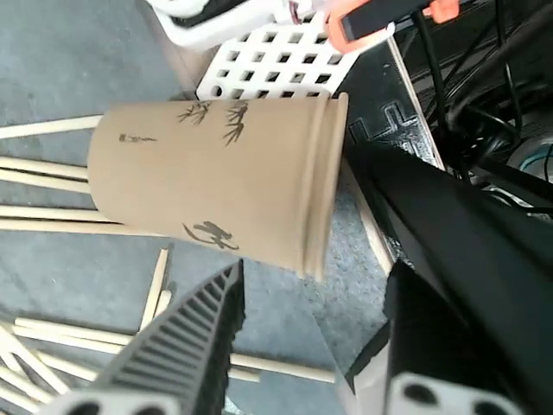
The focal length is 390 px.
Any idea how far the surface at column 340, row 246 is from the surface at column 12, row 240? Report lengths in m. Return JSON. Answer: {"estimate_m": 0.185}
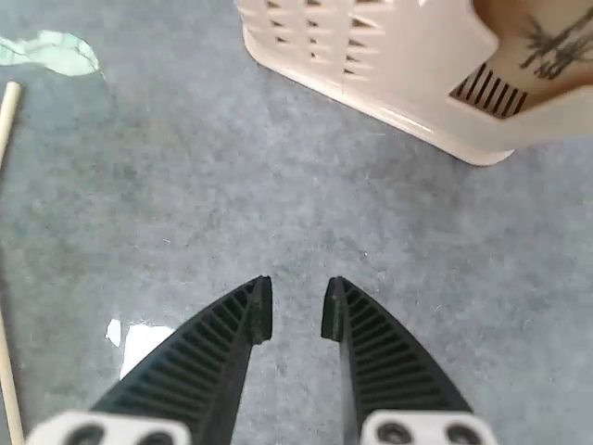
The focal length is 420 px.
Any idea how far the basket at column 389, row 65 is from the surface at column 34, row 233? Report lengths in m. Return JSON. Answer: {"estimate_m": 0.190}
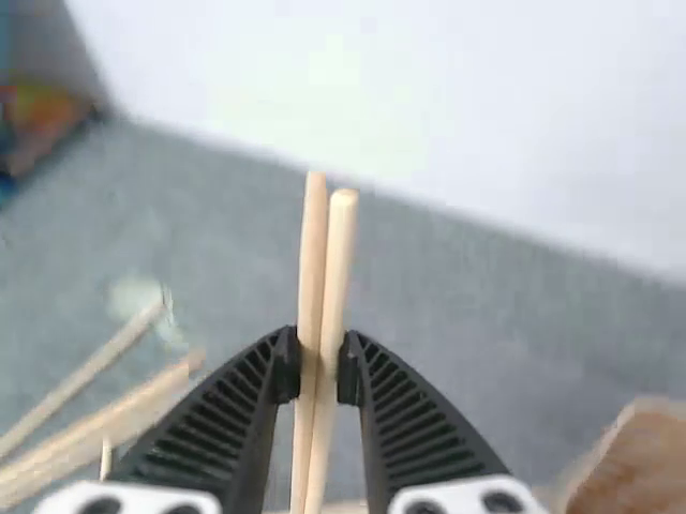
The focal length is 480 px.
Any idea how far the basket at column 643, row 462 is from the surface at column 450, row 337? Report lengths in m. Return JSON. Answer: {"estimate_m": 0.190}
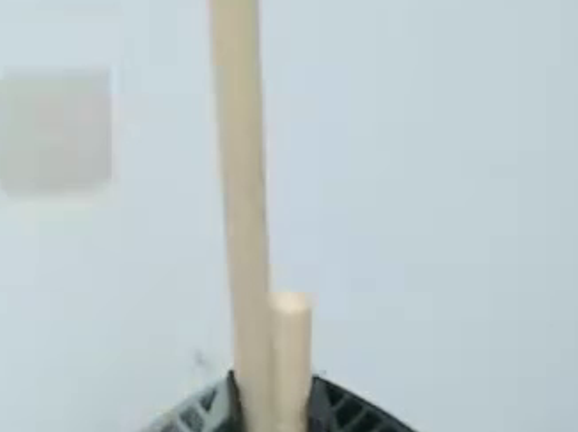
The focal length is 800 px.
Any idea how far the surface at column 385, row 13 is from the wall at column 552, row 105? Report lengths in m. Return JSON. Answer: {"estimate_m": 0.165}
